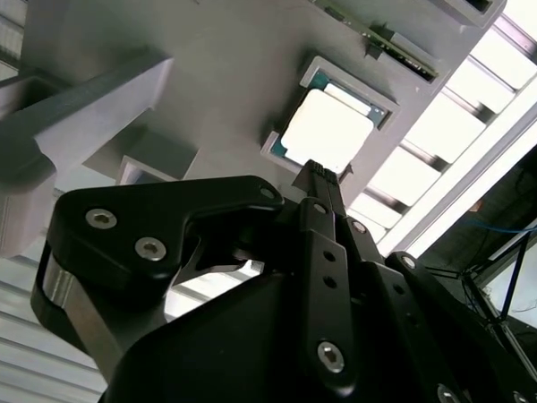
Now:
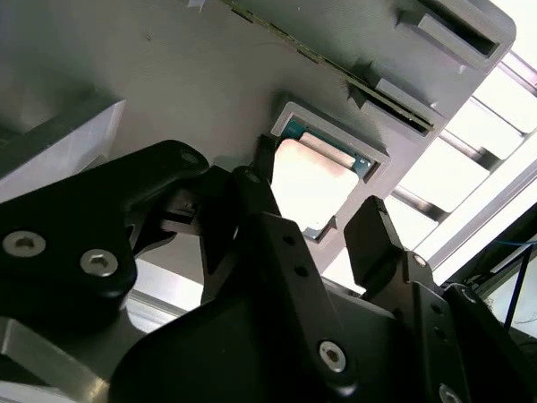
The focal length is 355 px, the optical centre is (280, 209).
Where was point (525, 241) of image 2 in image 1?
[522, 228]
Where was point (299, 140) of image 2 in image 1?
[323, 90]
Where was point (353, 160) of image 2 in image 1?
[368, 109]
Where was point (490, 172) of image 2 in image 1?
[487, 125]
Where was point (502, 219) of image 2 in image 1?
[497, 170]
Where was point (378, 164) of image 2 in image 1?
[390, 113]
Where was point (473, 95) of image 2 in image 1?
[471, 53]
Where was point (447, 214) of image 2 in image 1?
[449, 165]
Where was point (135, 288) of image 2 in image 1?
hidden
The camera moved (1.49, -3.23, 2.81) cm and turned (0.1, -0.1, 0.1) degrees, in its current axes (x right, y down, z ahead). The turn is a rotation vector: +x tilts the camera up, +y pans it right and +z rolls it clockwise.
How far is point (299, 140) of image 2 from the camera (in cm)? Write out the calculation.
Match in image 1: (323, 90)
Lens distortion: small
Corrected for the turn = (323, 90) rotated by (-0.1, 0.1, -0.1) degrees = (323, 91)
Disparity in y = 91 - 140 = -49 px
Pixels from centre = 91 - 209 = -118 px
Depth = (focal length * move down - pixels from centre * move ahead) / disparity = (355 * (-3.23) - (-118) * 2.81) / (-49) = (-1146.65 - (-331.58)) / (-49) = -815.07 / (-49) = 16.6 cm
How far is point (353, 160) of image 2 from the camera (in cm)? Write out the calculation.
Match in image 1: (368, 109)
Lens distortion: small
Corrected for the turn = (368, 109) rotated by (-0.1, 0.1, -0.1) degrees = (368, 109)
Disparity in y = 109 - 160 = -51 px
Pixels from centre = 109 - 209 = -100 px
Depth = (focal length * move down - pixels from centre * move ahead) / disparity = (355 * (-3.23) - (-100) * 2.81) / (-51) = (-1146.65 - (-281)) / (-51) = -865.65 / (-51) = 17.0 cm
